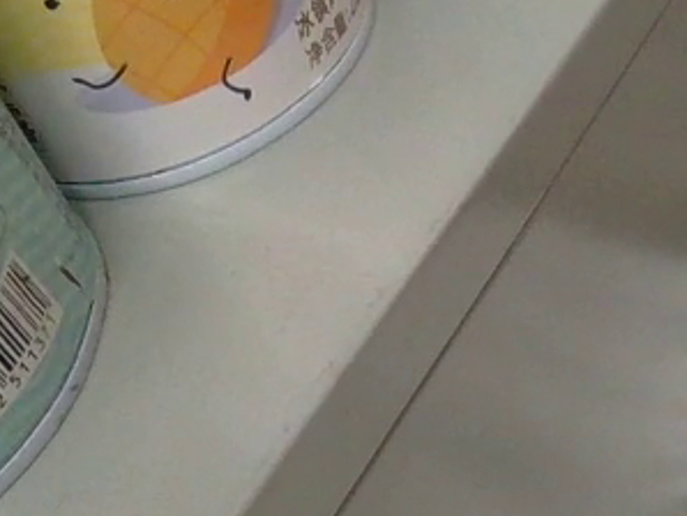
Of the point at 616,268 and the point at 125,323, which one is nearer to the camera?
the point at 125,323

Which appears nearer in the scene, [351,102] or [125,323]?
[125,323]

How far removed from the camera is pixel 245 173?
14.2cm

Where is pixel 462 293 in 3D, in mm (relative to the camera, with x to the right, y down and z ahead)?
(18, 5, 132)

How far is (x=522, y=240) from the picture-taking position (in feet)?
0.48

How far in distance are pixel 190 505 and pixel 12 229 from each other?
0.04m

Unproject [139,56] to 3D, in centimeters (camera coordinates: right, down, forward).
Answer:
(-2.8, -2.8, 12.9)

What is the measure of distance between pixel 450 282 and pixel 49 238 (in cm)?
5.5

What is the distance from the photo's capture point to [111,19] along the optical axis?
0.410 ft

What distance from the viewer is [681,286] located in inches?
10.10

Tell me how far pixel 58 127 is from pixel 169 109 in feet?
0.06

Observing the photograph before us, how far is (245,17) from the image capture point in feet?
0.43

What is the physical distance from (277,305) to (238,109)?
35 millimetres

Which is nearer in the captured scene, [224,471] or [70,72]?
[224,471]

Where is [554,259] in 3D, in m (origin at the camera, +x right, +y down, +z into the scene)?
(0.038, 0.000, 0.161)

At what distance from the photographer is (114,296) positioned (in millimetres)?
131

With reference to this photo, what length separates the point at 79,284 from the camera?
0.411ft

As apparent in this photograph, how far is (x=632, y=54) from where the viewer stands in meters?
0.17

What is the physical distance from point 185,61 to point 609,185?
8.7 centimetres

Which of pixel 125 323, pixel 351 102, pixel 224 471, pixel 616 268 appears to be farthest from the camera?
pixel 616 268

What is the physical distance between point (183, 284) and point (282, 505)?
3.7 centimetres

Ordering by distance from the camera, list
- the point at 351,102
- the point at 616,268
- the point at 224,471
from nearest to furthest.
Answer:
1. the point at 224,471
2. the point at 351,102
3. the point at 616,268

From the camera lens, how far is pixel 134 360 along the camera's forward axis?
0.12m
